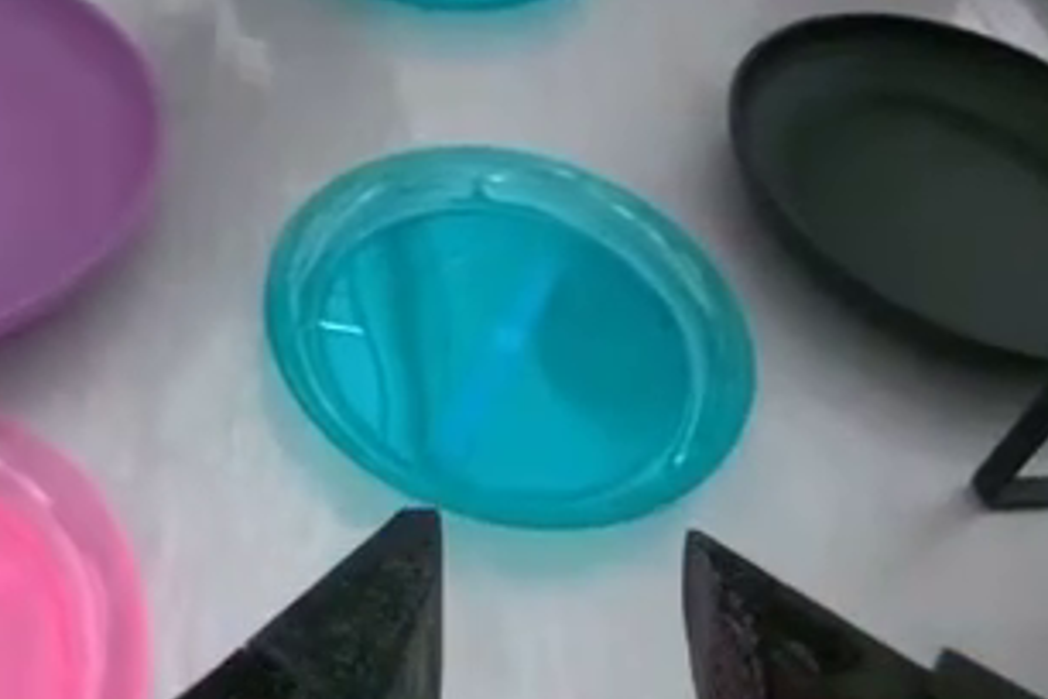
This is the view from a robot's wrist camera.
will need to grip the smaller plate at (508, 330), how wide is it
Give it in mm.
153 millimeters.
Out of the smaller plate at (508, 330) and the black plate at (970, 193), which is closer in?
The smaller plate.
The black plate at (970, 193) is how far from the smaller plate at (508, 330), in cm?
21.4 centimeters.
